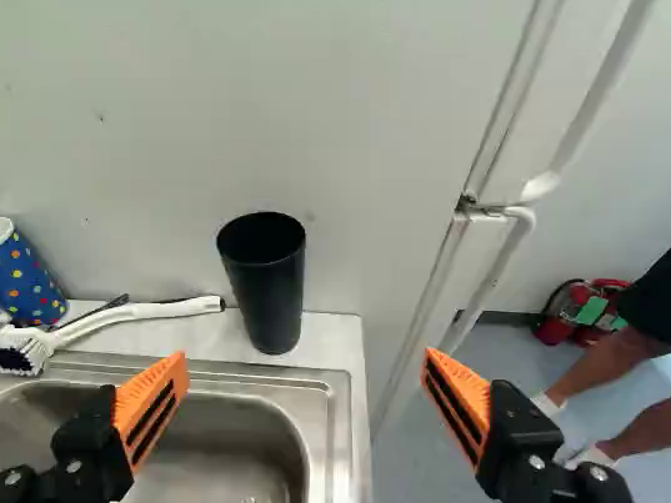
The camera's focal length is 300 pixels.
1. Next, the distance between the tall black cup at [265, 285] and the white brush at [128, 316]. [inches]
10.2 inches
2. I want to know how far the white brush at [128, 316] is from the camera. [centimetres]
43.0 centimetres
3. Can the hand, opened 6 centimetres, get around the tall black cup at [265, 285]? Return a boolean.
false
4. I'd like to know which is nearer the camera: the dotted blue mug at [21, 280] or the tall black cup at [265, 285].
the tall black cup
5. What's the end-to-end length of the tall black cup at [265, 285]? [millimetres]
177 millimetres
